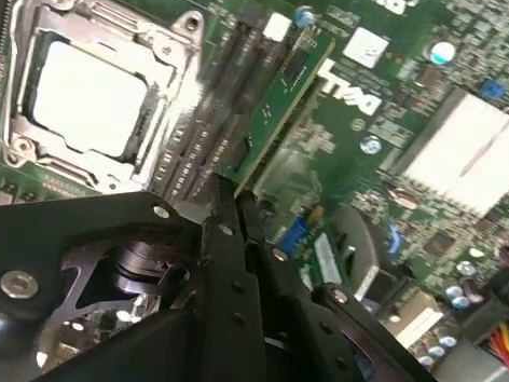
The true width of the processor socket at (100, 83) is 8.1 cm.
